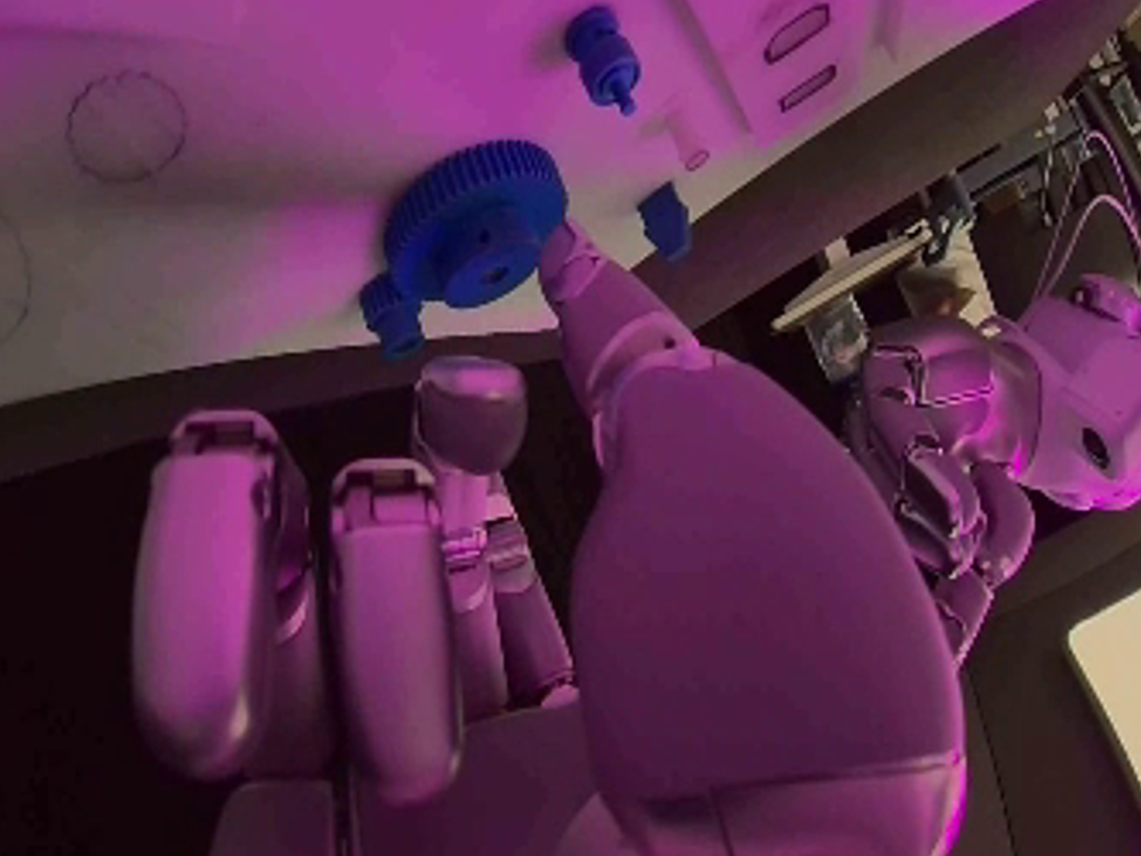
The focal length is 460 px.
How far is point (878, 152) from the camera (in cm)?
27.2
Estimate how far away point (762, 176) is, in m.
0.231
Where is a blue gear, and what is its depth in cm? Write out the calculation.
Location: (467, 231)
Endpoints: (396, 279), (556, 172)
Size in pixels = √((556 - 396)² + (279 - 172)²) = 192 px
True size ≈ 5.5 cm
Depth = focal length × true size / size in pixels = 460 × 5.5 / 192 = 13.2 cm
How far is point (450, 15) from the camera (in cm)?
7.6
